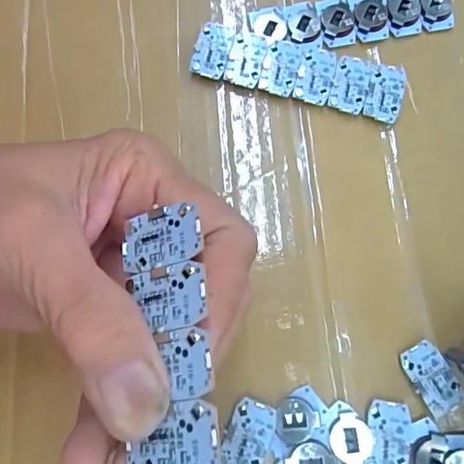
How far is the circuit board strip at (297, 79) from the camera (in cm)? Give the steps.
Edges: (194, 45), (403, 99)
Actual span ≈ 11.0 cm
Apparent span = √((403 − 194)² + (99 − 45)²) = 216 px
Focal length ≈ 480 px
Distance = focal length × actual span ÷ apparent span = 480 × 11.0 ÷ 216 = 24.4 cm
